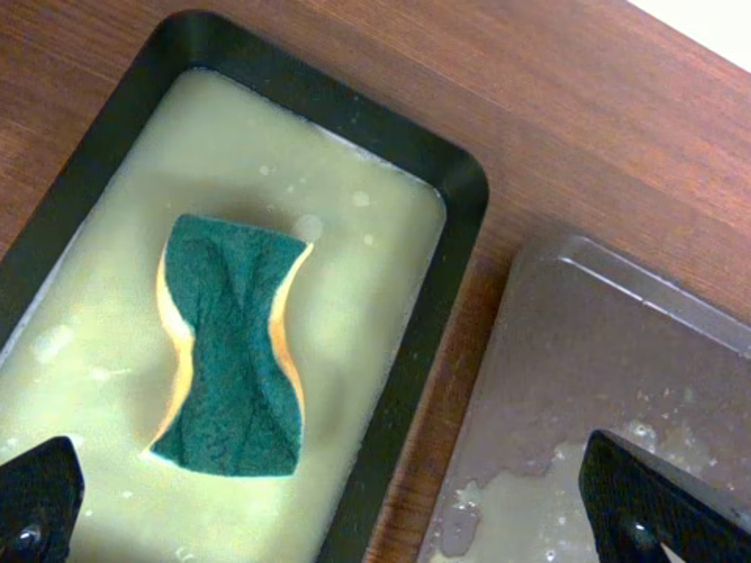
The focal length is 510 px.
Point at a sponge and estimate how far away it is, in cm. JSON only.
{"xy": [230, 429], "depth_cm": 21.7}
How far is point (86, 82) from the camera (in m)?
0.27
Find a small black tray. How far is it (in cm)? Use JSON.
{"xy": [196, 41], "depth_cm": 26.9}
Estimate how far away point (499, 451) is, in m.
0.28
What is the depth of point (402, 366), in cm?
26.4
